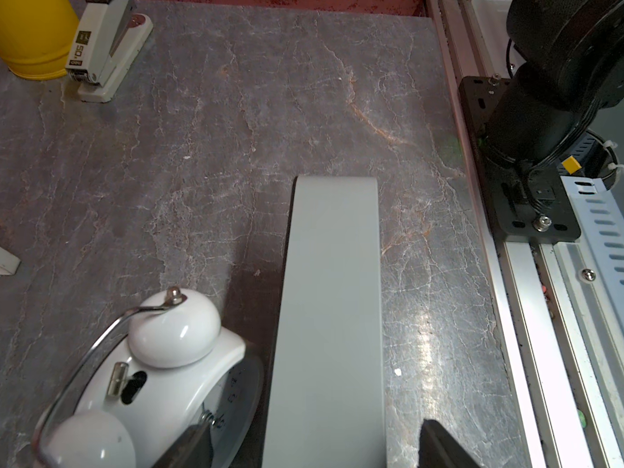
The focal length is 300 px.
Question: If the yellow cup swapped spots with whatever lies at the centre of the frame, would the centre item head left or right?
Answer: left

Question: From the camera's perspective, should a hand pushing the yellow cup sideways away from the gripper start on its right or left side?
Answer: right

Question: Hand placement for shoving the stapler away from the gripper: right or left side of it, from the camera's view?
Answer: right

